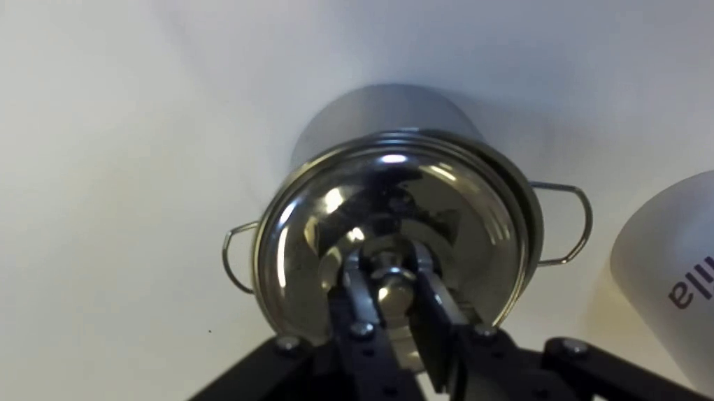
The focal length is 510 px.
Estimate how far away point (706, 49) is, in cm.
20.4
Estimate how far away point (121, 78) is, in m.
0.23
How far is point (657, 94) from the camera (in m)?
0.21
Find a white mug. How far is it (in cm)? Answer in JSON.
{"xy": [676, 260], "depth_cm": 20.6}
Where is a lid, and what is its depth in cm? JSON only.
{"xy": [399, 187], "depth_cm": 16.7}
